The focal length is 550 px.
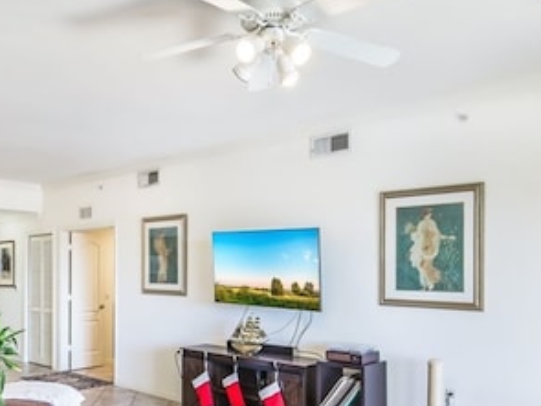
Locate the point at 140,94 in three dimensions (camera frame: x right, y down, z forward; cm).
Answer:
(-91, -73, 375)

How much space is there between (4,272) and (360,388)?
628 centimetres

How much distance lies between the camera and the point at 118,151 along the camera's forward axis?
17.6 feet

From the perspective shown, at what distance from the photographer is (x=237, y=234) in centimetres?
490

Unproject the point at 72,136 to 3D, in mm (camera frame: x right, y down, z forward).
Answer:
(-1776, -586, 4737)

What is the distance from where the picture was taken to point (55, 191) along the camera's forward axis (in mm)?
7080

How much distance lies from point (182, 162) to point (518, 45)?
130 inches

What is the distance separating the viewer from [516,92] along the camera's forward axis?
3883 millimetres

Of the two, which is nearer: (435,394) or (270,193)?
(435,394)

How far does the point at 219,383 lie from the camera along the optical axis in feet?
15.3

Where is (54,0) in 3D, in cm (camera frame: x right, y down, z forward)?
(-98, -90, 244)

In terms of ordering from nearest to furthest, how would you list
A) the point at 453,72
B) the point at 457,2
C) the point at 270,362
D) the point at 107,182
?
1. the point at 457,2
2. the point at 453,72
3. the point at 270,362
4. the point at 107,182

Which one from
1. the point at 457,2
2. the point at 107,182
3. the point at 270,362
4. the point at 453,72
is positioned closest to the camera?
the point at 457,2

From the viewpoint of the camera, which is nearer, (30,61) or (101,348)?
(30,61)

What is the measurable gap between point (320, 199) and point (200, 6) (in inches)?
94.1

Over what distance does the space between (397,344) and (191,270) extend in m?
2.19

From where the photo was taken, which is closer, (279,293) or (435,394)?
(435,394)

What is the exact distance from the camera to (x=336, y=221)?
4.59m

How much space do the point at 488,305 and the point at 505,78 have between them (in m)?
1.44

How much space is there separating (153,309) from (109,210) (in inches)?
54.6

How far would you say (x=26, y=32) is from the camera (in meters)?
2.71

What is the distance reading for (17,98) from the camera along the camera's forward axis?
3.67 metres

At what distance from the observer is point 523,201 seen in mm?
3828
